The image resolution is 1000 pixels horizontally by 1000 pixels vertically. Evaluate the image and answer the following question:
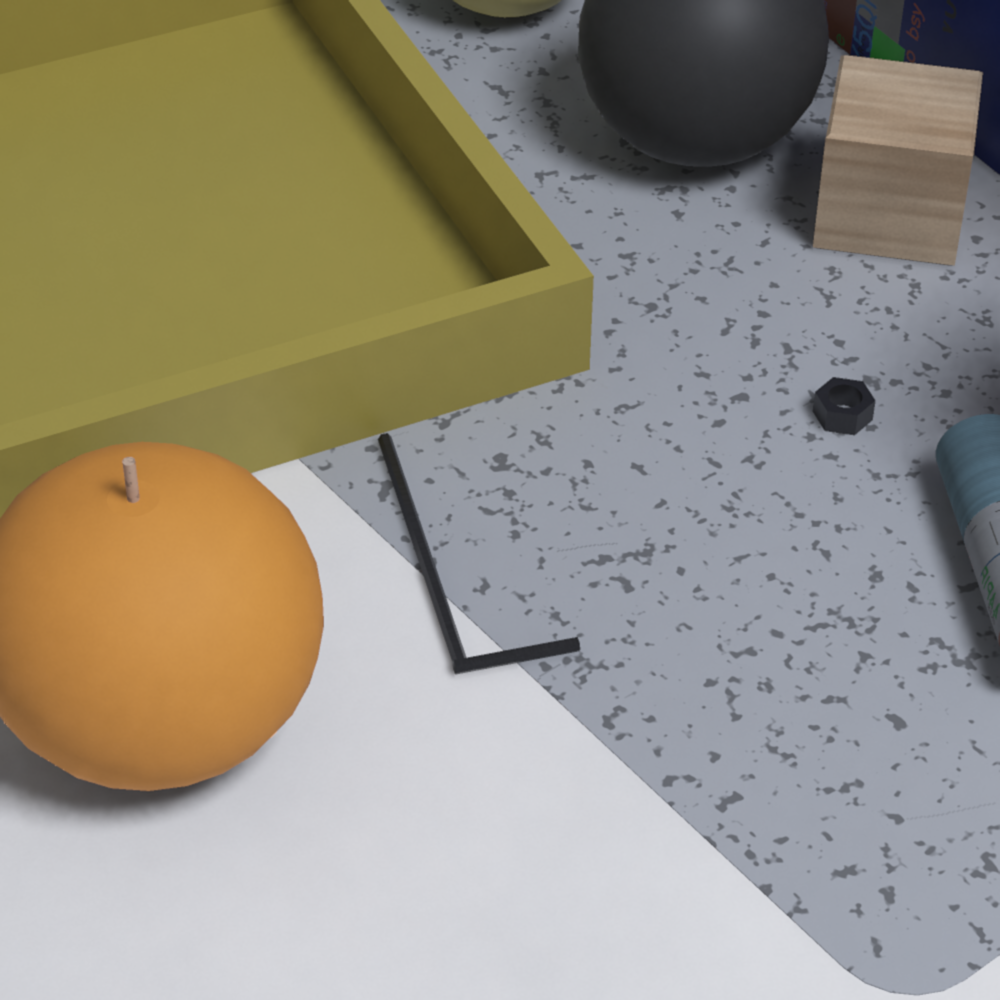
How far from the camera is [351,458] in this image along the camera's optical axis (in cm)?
62.5

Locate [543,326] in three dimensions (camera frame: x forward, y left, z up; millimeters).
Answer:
(632, -11, 42)

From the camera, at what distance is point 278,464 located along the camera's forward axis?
62.3 centimetres

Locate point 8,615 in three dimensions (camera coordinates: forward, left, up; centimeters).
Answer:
(51.5, 9.7, -2.3)

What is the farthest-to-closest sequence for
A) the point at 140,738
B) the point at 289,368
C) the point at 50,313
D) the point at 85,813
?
the point at 50,313
the point at 289,368
the point at 85,813
the point at 140,738

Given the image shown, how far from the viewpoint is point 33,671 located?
0.512 meters

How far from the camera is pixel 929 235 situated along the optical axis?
67.3 centimetres

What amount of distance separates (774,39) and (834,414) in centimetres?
10.4

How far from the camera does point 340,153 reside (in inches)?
27.85

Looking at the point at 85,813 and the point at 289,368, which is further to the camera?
the point at 289,368

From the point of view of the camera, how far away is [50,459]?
0.590 metres

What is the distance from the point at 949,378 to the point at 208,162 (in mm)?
208

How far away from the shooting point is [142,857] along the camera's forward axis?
53.9 centimetres

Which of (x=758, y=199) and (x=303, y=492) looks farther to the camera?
(x=758, y=199)

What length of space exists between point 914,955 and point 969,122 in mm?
237

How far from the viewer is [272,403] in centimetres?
60.9

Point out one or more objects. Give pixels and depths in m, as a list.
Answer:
- nut (843, 396): 0.638 m

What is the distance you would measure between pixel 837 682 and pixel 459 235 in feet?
0.576
